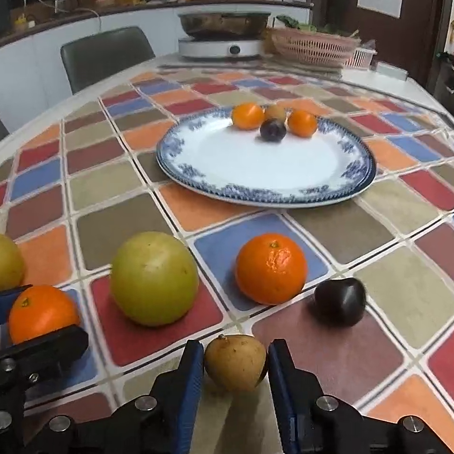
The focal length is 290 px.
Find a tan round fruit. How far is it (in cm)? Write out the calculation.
Pixel: (235, 359)
Endpoints: (235, 334), (235, 391)
Size in the image = 391 − 334 = 57 px
True size ≈ 2.2 cm
Depth = focal length × true size / size in the image = 290 × 2.2 / 57 = 11.2 cm
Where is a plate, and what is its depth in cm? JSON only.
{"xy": [206, 154], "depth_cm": 26.7}
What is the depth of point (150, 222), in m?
0.210
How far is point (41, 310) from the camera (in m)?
0.114
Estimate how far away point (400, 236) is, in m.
0.206
